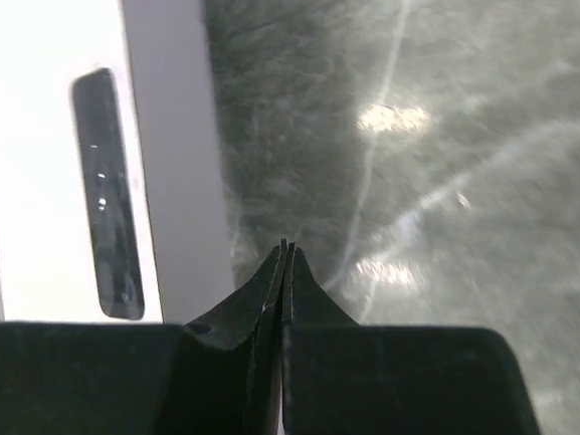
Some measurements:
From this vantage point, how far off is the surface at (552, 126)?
16.0 cm
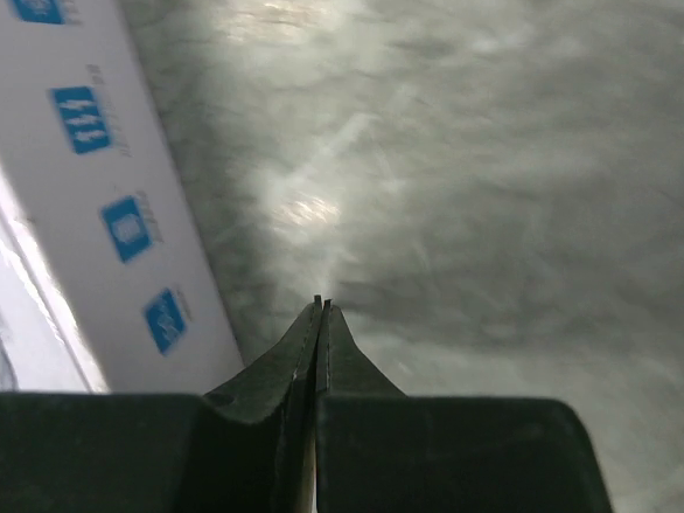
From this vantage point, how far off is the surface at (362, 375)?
8.8 cm
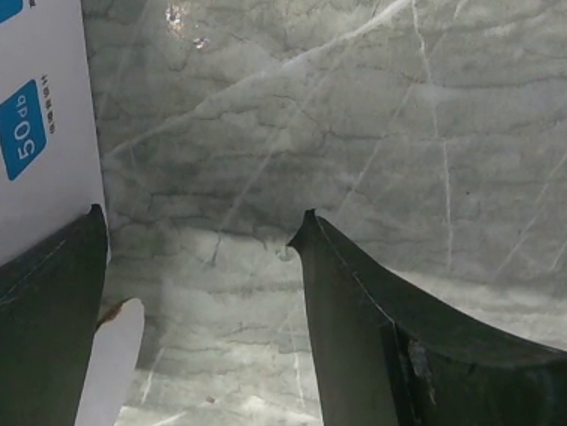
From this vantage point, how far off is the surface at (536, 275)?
15.1 cm
